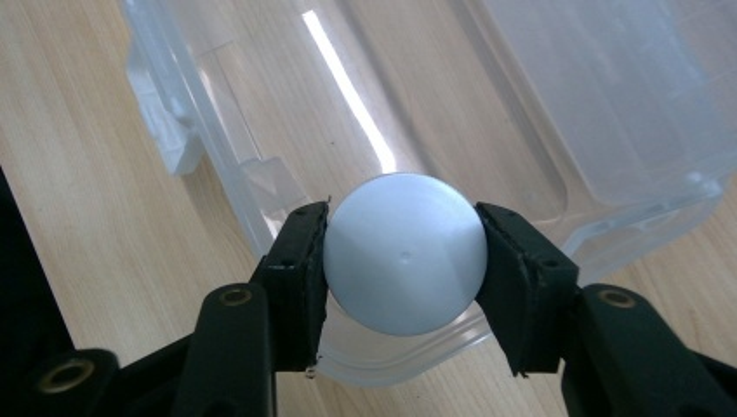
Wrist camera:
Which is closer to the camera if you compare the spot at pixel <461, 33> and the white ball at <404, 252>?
the white ball at <404, 252>

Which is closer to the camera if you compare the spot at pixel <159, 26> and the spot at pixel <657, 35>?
the spot at pixel <159, 26>

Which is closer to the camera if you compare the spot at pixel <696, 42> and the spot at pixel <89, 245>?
the spot at pixel <89, 245>

